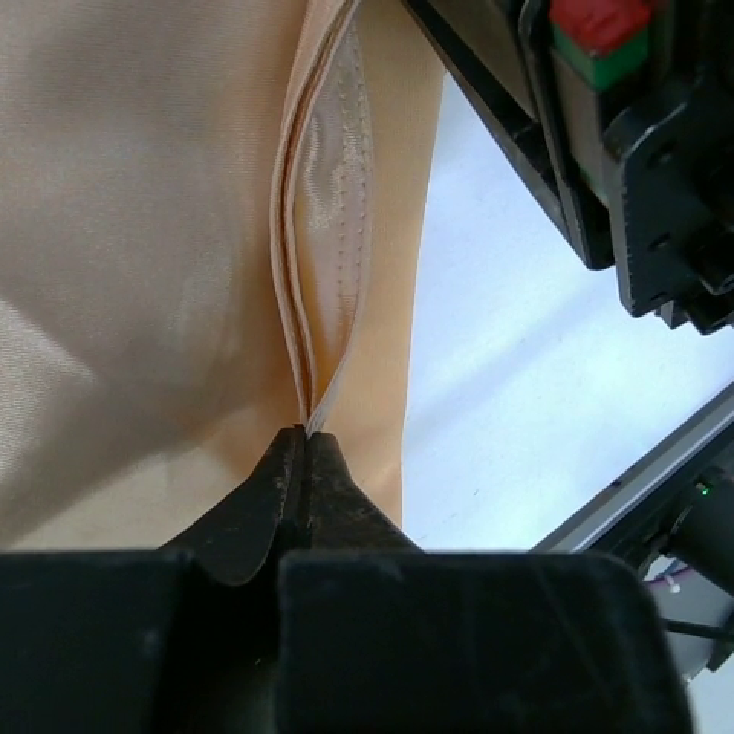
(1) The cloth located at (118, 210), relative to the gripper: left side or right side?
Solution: left
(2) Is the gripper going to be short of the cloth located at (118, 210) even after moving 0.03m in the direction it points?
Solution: nope
